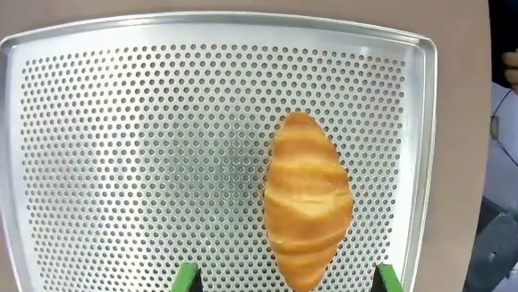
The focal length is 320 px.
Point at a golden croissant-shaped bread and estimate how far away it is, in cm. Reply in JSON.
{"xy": [309, 202], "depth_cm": 22.2}
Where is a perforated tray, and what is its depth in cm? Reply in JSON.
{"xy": [141, 119], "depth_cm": 24.1}
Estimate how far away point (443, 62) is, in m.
0.27
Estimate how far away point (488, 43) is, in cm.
27.4
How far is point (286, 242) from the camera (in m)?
0.23
